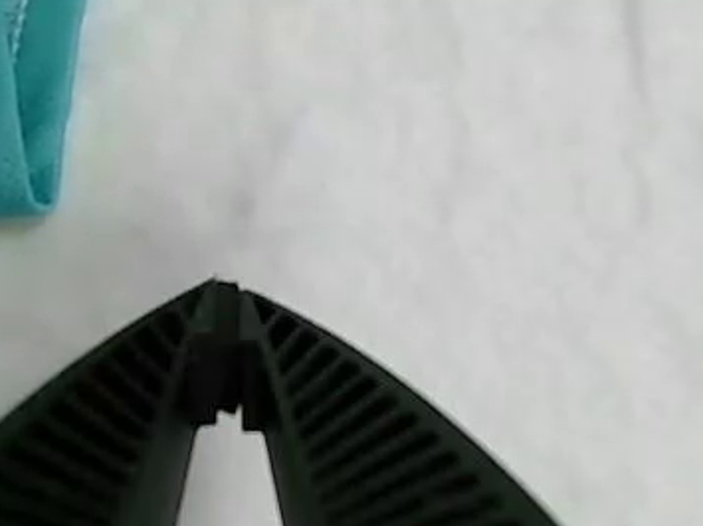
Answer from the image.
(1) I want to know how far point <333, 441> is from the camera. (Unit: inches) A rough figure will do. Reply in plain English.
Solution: From the viewpoint of this photo, point <333, 441> is 4 inches away.
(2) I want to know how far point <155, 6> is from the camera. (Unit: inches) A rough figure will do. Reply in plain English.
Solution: From the viewpoint of this photo, point <155, 6> is 6 inches away.
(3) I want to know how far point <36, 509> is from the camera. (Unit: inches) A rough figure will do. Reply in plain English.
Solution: From the viewpoint of this photo, point <36, 509> is 3 inches away.
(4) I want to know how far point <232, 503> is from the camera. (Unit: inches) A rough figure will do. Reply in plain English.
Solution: From the viewpoint of this photo, point <232, 503> is 6 inches away.
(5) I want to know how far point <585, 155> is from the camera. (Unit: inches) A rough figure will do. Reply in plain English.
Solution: From the viewpoint of this photo, point <585, 155> is 6 inches away.
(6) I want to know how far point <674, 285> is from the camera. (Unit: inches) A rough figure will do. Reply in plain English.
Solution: From the viewpoint of this photo, point <674, 285> is 6 inches away.
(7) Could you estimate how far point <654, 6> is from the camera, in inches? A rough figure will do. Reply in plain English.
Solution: Measured from the camera, point <654, 6> is 6 inches away.
